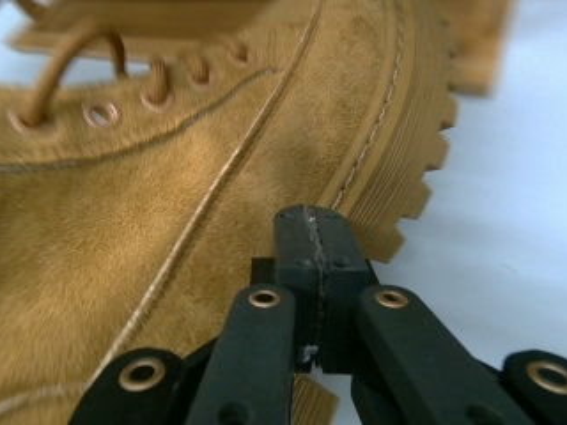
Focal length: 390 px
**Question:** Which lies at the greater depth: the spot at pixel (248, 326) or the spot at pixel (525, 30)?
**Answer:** spot at pixel (525, 30)

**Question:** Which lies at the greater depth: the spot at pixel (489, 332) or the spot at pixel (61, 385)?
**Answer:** spot at pixel (489, 332)

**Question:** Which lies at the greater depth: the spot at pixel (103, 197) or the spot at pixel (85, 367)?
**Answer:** spot at pixel (103, 197)

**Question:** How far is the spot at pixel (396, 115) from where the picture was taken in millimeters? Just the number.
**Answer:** 161

